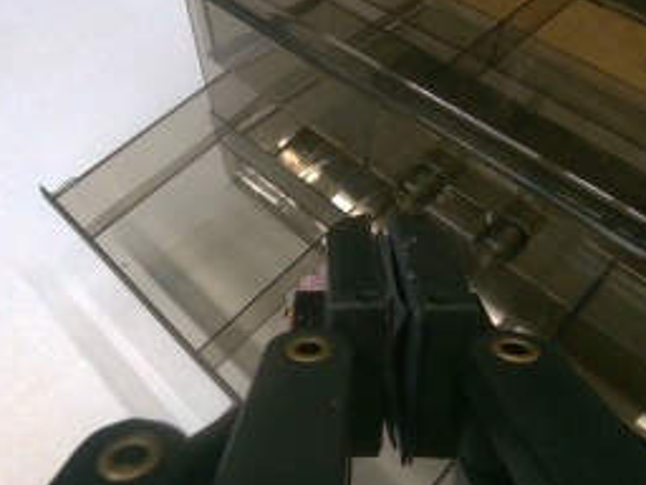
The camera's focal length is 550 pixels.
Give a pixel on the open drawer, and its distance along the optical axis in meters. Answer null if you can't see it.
(x=170, y=218), 0.248 meters
